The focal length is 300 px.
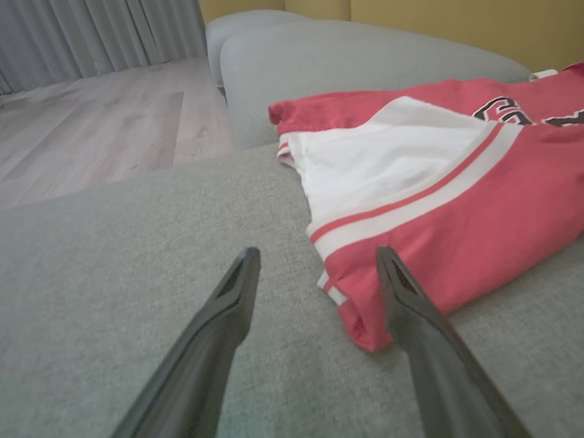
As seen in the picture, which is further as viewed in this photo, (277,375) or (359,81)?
(359,81)

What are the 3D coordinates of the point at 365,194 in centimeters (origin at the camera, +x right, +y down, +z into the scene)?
(3.8, -1.3, 15.0)

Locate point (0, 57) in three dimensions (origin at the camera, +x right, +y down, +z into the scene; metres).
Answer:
(-2.580, -1.434, 2.722)

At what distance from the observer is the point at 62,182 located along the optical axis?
115.9cm

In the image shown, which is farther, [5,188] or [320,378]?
[5,188]

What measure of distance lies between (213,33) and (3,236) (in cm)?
169.1

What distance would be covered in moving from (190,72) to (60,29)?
1.38 metres

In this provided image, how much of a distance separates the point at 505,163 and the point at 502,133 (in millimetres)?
28

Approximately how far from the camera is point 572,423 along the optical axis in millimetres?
74

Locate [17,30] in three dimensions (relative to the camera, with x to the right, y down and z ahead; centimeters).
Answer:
(-237.4, -163.4, 266.0)

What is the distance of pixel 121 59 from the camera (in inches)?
116.27

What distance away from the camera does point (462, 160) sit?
0.15 meters

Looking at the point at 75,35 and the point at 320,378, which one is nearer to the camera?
the point at 320,378

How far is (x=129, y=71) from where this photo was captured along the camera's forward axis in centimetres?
288.1

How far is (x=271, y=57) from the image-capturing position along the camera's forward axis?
680mm

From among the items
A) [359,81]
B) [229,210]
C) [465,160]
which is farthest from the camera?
[359,81]

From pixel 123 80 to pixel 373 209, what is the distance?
3.02 meters

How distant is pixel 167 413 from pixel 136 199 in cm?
19.9

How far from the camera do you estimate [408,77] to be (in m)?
0.48

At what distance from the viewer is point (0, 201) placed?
111.9 centimetres

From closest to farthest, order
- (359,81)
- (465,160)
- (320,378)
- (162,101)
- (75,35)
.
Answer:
(320,378), (465,160), (359,81), (162,101), (75,35)

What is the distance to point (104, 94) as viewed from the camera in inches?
87.94

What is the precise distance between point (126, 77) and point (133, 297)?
3.11m
